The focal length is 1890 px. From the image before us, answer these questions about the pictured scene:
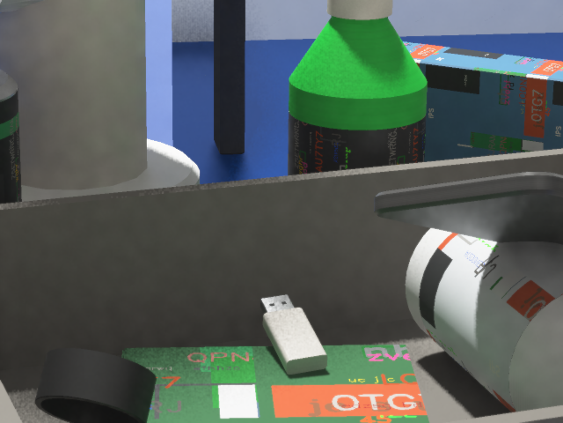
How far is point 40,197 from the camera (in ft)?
3.031

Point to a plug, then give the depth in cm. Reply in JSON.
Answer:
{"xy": [292, 336], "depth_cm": 77.7}

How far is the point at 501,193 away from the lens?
0.664 m

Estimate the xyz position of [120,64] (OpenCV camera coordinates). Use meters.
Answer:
(-0.079, -0.072, 0.928)

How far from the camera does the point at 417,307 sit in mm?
806

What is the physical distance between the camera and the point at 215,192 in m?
0.814

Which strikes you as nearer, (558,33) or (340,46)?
(340,46)

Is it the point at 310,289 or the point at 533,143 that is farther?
the point at 533,143

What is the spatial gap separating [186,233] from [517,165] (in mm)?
158

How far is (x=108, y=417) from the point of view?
2.358 ft

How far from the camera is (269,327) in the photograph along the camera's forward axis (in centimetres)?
78.3

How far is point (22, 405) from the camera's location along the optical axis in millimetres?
773

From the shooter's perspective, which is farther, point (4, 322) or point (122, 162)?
point (122, 162)

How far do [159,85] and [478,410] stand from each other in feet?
6.476

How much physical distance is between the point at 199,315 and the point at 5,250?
9.3 cm

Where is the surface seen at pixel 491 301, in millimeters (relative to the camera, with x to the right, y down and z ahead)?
(83, 36, 747)

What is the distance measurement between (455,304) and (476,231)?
41mm

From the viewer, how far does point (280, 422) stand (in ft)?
2.378
